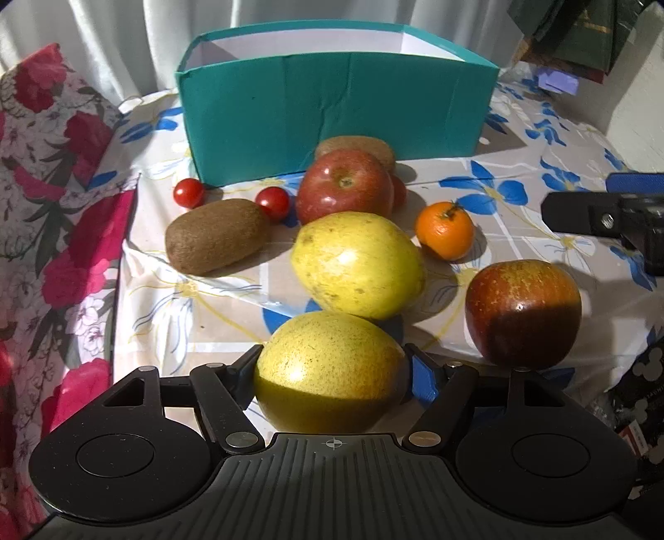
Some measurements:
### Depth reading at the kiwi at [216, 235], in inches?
That's 7.0 inches.

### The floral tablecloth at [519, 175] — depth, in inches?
About 11.5 inches from the camera.

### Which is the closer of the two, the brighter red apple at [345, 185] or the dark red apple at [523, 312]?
the dark red apple

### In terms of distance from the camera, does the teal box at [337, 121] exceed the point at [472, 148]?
No

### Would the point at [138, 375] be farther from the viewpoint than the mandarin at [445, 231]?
No

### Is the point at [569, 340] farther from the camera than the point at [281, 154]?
No

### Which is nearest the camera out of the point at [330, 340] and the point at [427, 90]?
The point at [330, 340] is nearer the lens.

